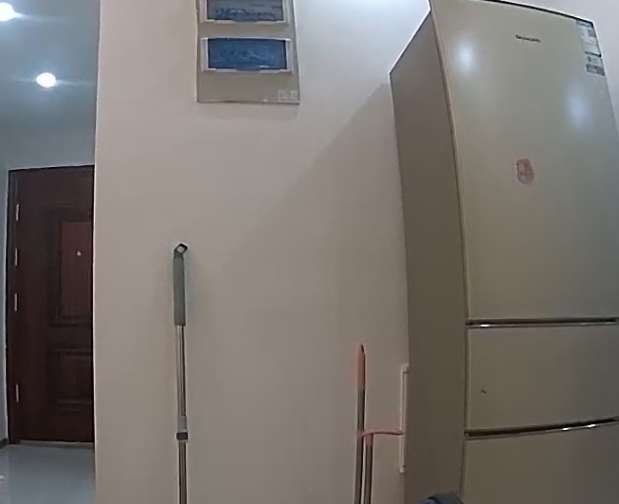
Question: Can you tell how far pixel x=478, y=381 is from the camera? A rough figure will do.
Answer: 1.3 m

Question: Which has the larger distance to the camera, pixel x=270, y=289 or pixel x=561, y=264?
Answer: pixel x=270, y=289

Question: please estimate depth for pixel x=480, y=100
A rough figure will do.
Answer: 1.4 m

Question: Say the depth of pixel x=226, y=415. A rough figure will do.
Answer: 1.6 m

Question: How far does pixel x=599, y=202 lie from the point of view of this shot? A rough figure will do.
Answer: 1.4 m

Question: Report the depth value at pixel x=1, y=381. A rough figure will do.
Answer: 3.9 m

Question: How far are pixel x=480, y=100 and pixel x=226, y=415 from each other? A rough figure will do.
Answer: 1.1 m

